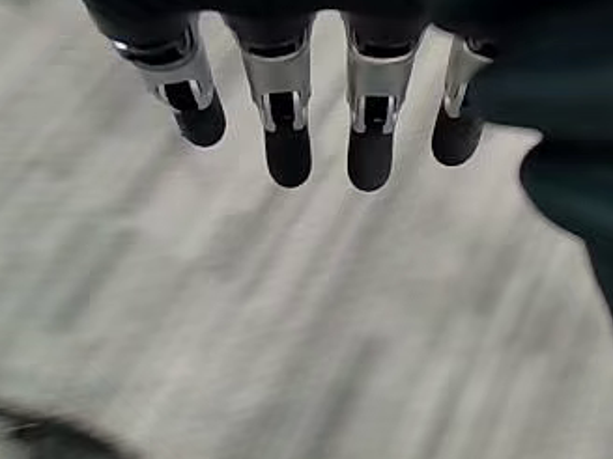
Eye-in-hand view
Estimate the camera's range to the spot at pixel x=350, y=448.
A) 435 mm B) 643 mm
B)
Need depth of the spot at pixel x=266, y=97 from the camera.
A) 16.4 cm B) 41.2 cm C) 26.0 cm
A)
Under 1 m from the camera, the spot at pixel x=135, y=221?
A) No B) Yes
B)
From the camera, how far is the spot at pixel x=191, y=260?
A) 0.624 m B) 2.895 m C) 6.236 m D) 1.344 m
A)
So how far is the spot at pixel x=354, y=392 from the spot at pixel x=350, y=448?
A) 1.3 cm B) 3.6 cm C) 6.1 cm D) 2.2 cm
C)
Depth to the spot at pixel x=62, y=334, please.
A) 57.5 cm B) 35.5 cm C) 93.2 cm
A)
